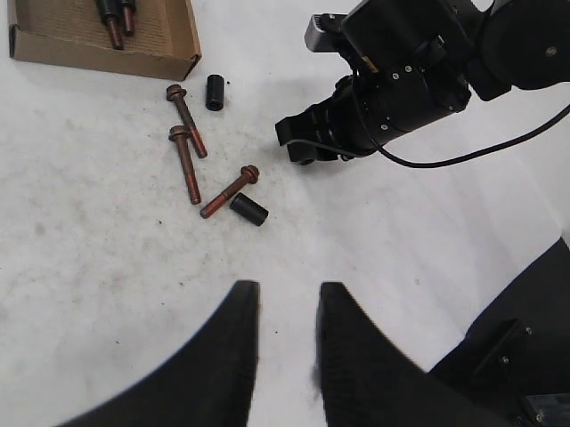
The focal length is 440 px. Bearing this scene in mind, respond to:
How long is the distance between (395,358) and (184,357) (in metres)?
0.038

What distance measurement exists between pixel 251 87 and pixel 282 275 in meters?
0.213

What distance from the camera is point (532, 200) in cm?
69.2

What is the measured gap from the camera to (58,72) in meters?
0.379

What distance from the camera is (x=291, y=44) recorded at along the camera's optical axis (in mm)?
555

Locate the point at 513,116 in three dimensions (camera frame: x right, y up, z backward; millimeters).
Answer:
(362, 125, -707)

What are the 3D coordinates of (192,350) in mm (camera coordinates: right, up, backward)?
(-17, -28, -80)

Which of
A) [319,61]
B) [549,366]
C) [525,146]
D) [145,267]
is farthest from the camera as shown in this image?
[525,146]

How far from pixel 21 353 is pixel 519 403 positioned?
18.84 inches

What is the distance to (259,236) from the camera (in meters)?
0.414

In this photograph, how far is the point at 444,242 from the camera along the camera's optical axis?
545 mm

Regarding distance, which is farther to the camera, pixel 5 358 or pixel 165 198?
pixel 165 198

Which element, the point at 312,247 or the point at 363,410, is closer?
the point at 363,410

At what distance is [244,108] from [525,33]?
0.899 ft

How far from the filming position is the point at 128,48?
1.390 ft

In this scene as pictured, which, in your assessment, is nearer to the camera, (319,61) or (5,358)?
(5,358)

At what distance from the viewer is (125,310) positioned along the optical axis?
1.075 ft

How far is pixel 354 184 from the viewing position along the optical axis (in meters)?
0.507

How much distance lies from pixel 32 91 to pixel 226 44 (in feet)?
0.697

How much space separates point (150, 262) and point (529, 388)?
42.6 centimetres

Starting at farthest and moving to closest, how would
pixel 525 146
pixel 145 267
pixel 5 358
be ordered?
pixel 525 146 → pixel 145 267 → pixel 5 358

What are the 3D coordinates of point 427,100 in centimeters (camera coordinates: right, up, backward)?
(10.6, 7.1, -33.1)

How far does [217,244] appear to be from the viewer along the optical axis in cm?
38.8
